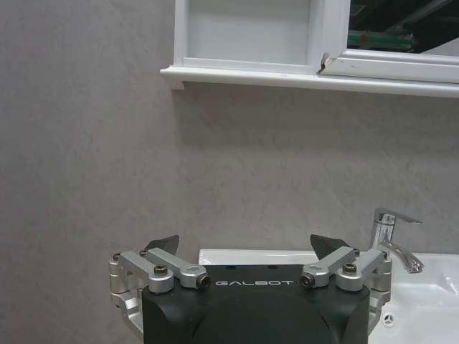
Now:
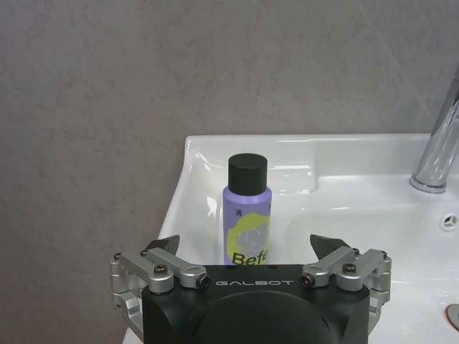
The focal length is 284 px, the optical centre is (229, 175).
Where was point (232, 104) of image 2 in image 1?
[233, 227]
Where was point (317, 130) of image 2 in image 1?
[292, 247]
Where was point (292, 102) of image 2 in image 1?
[275, 227]
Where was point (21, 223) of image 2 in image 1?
[54, 316]
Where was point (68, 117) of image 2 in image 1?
[116, 232]
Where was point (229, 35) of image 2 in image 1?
[233, 185]
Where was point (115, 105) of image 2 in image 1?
[151, 225]
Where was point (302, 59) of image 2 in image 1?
[280, 201]
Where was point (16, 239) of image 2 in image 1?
[46, 330]
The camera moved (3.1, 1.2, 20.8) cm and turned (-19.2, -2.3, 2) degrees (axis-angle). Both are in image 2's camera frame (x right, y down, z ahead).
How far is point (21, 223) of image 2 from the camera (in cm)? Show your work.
Match in image 1: (54, 316)
Lens distortion: small
With the camera's turn undone = (54, 316) rotated by (19.2, 2.3, -2) degrees = (88, 214)
Disparity in x = 88 - 21 = 67 px
Pixels from centre = 88 - 229 = -141 px
Depth = (focal length × move right - pixels from centre × move ahead) / disparity = (284 × 3.1 - (-141) × 20.8) / 67 = (880.4 - (-2932.8)) / 67 = 3813.2 / 67 = 56.9 cm
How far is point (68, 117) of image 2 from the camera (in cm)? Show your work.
Match in image 1: (116, 232)
Lens distortion: small
With the camera's turn undone = (116, 232) rotated by (19.2, 2.3, -2) degrees = (131, 139)
Disparity in x = 131 - 68 = 63 px
Pixels from centre = 131 - 229 = -98 px
Depth = (focal length × move right - pixels from centre × move ahead) / disparity = (284 × 3.1 - (-98) × 20.8) / 63 = (880.4 - (-2038.4)) / 63 = 2918.8 / 63 = 46.3 cm
